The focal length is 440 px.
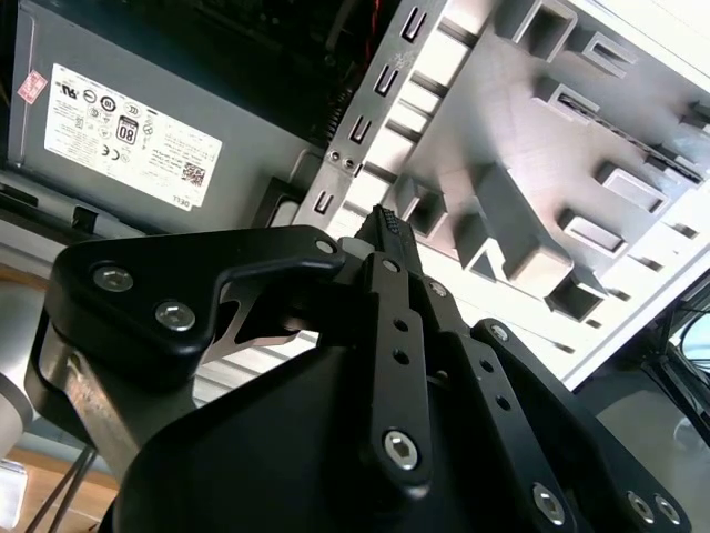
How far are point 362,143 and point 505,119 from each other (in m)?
0.199

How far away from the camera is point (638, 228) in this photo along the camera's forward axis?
379mm

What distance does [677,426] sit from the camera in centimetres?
105.9

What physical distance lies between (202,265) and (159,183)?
0.475 ft

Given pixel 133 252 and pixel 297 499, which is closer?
pixel 297 499

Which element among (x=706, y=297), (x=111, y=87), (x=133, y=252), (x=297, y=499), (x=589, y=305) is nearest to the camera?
(x=297, y=499)

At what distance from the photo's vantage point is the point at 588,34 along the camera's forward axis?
11.39 inches

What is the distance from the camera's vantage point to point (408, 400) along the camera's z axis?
0.246 ft

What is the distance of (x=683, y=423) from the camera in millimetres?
1053

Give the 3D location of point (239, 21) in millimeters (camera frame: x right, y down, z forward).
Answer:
(-80, -167, 302)

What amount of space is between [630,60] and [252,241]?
1.016 ft

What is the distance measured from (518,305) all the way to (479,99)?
210 mm

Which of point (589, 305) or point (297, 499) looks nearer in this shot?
point (297, 499)

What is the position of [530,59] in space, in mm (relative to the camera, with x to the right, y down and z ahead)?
(128, -147, 315)

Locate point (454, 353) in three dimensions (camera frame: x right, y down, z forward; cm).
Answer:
(2.3, 2.1, 10.0)

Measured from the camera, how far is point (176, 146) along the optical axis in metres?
0.205

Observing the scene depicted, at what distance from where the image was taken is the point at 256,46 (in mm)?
310

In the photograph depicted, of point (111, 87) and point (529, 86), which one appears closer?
point (111, 87)

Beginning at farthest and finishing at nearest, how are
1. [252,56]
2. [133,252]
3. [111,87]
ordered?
[252,56]
[111,87]
[133,252]

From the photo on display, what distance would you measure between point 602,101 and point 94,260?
0.361 meters

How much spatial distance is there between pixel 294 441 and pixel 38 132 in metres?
0.214

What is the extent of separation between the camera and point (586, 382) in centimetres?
133.6

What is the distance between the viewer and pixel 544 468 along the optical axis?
0.073 metres
